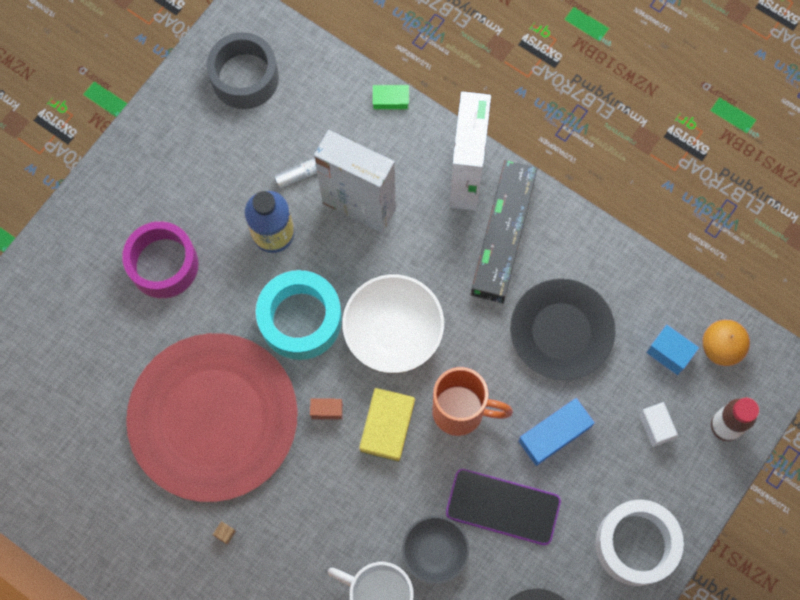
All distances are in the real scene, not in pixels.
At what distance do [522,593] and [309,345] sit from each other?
0.426m

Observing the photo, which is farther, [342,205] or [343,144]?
[342,205]

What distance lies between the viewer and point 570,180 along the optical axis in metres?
2.521

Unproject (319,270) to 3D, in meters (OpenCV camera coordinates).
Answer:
(-0.112, -0.041, 1.843)

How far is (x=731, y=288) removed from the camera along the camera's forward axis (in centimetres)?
245.9

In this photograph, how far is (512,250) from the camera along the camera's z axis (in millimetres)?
1810

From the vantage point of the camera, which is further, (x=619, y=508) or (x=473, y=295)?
(x=473, y=295)

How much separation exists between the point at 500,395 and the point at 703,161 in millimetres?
947

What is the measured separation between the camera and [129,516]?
68.93 inches

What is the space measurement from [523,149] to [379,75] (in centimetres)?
67.2

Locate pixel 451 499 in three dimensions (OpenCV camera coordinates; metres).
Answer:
(0.068, 0.263, 1.745)

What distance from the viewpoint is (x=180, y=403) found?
178.8 centimetres

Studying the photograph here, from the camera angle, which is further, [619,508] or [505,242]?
[505,242]

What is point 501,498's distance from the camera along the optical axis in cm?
174.5

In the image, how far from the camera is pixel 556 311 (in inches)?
71.64

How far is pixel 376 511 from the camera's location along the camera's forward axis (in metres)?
1.750

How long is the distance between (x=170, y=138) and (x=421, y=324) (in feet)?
1.493
